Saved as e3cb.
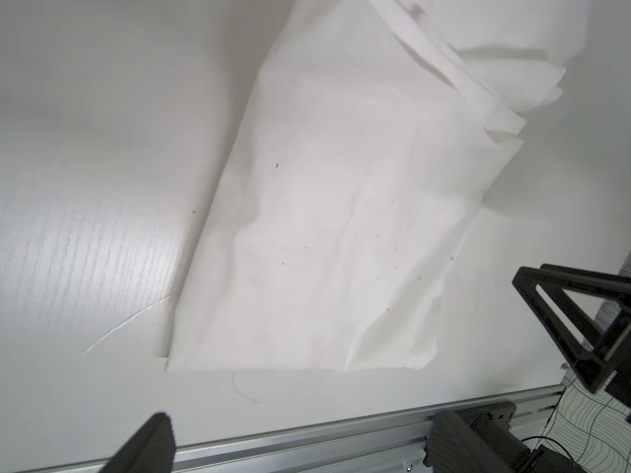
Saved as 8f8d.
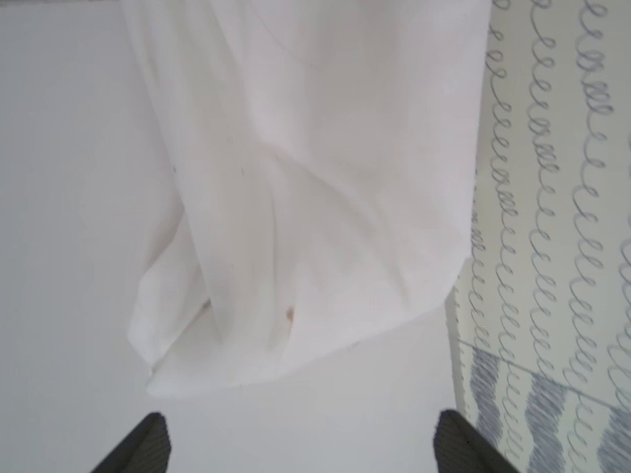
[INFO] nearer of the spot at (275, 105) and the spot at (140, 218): The spot at (140, 218).
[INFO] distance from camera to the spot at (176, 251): 6.6 inches.
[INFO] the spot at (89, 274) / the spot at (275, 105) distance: 4.5 inches.
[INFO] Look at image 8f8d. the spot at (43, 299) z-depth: 5.4 inches.
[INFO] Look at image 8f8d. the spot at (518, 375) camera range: 13.1 inches.
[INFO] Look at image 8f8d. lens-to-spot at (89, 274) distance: 5.7 inches.
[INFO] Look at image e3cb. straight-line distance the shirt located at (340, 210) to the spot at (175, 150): 4.5 inches.
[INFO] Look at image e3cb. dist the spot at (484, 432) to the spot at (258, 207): 17.8 inches.
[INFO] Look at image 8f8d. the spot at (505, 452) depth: 14.9 inches.
